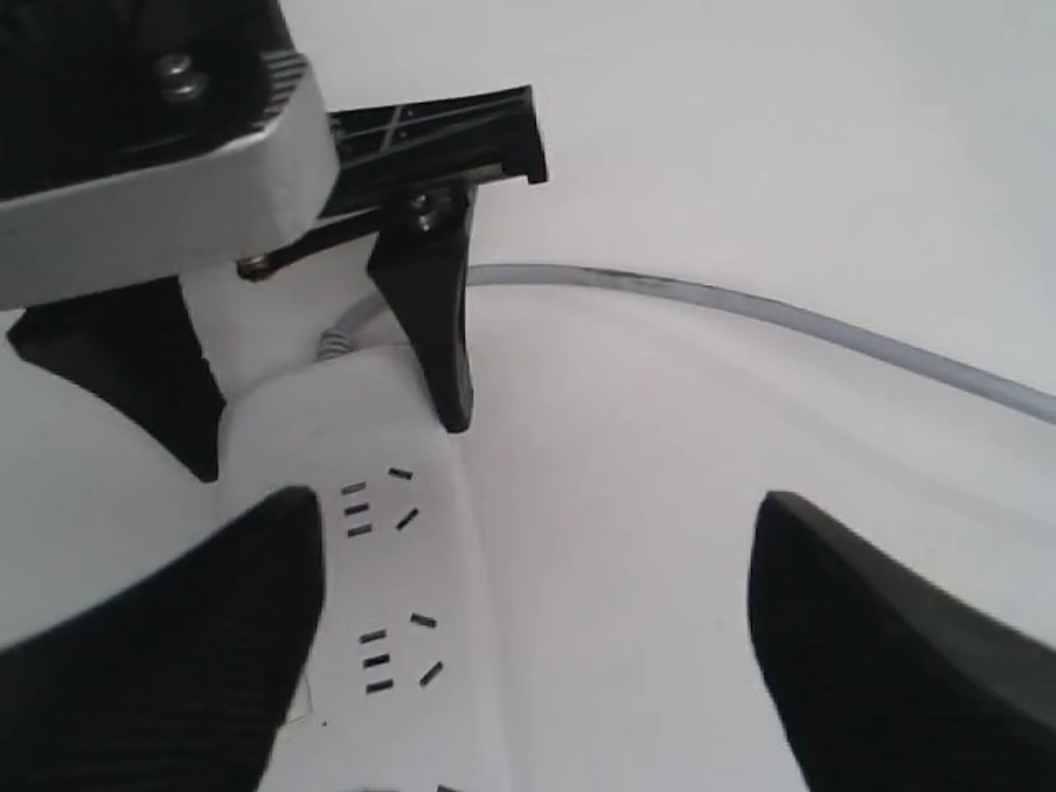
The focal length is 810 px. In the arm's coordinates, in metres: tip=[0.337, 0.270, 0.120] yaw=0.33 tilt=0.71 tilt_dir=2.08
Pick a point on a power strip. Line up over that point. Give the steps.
Power strip: at (393, 710)
Spot straight below the gripper: (588, 621)
Error right in the image ≈ -0.050 m
Error up in the image ≈ -0.024 m
Image right, in the arm's axes = (cos(yaw), sin(yaw)) = (cos(0.33), sin(0.33)) = (0.946, 0.324)
Image up, in the arm's axes = (-sin(yaw), cos(yaw)) = (-0.324, 0.946)
Move = error right × image right + error up × image up = -0.050 × (0.946, 0.324) + (-0.024) × (-0.324, 0.946) = (-0.040, -0.039) m
Target = tip + move = (0.337, 0.270) + (-0.040, -0.039) = (0.297, 0.231) m
Distance to move = √((-0.040)² + (-0.039)²) = 0.056 m
Lined up already (within 0.02 m)? 0.056 ≥ 0.02, so no
